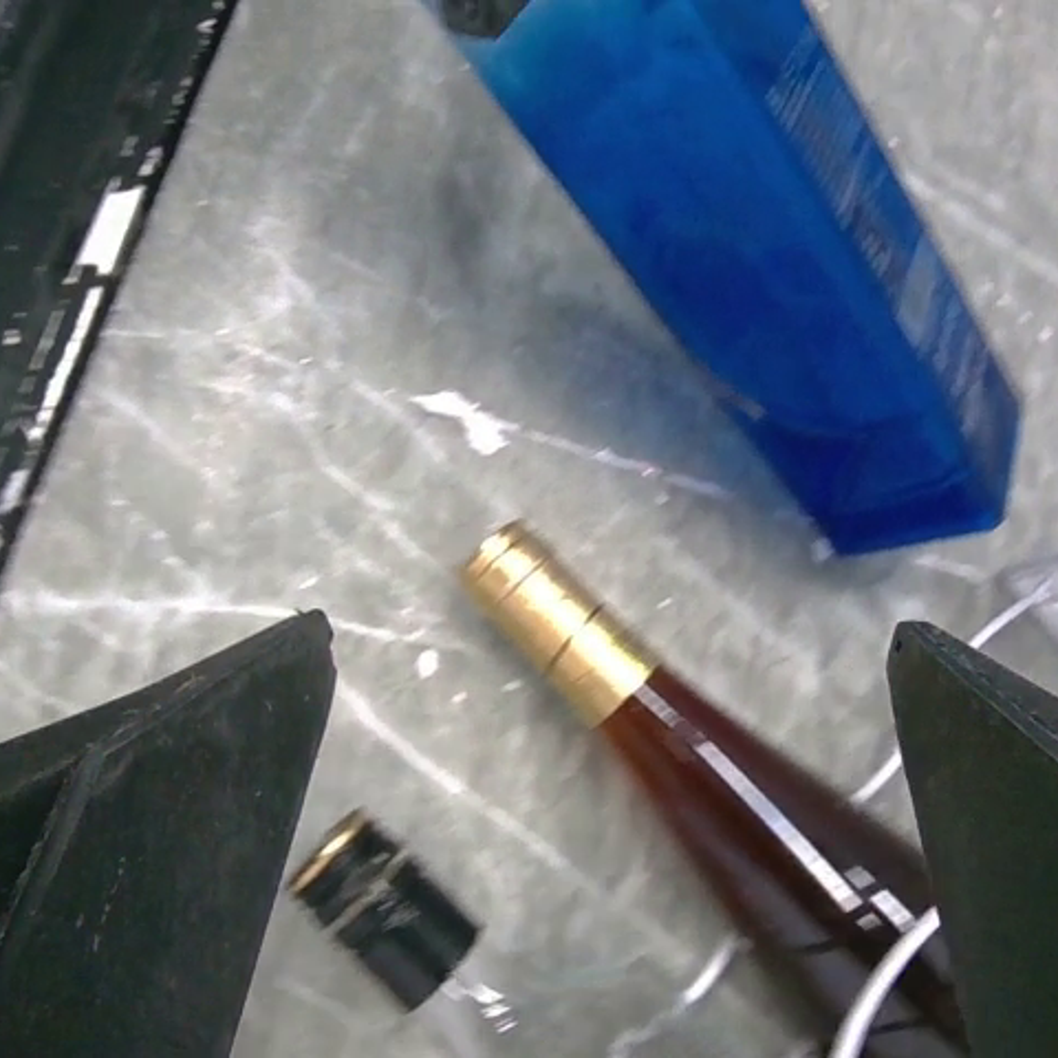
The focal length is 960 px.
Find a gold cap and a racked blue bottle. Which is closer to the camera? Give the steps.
Gold cap: at (543, 607), depth ≈ 28.3 cm
Racked blue bottle: at (679, 100), depth ≈ 21.3 cm
Compare the depths: 21.3 < 28.3
Closer to the camera: racked blue bottle
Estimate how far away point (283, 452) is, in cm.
31.7
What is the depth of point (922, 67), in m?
0.38
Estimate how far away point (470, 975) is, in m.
0.30
